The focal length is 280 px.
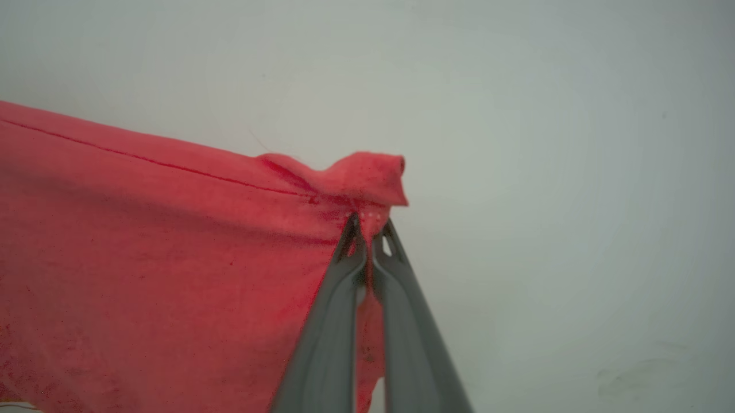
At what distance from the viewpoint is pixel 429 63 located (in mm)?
274

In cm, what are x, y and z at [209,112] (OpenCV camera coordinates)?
(-17.1, -10.1, 30.5)

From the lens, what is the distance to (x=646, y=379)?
12.72 inches

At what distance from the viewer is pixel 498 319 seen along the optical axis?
0.328m

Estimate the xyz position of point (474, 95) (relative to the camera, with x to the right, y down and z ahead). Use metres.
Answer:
(0.106, -0.108, 0.277)

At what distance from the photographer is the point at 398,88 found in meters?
0.278

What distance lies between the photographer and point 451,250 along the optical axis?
316 mm

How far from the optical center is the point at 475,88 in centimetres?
27.6

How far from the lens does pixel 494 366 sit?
1.108 feet

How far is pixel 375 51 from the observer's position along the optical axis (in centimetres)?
27.1

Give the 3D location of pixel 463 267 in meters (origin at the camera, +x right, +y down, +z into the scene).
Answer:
(0.109, 0.071, 0.318)

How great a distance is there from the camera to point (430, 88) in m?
0.277
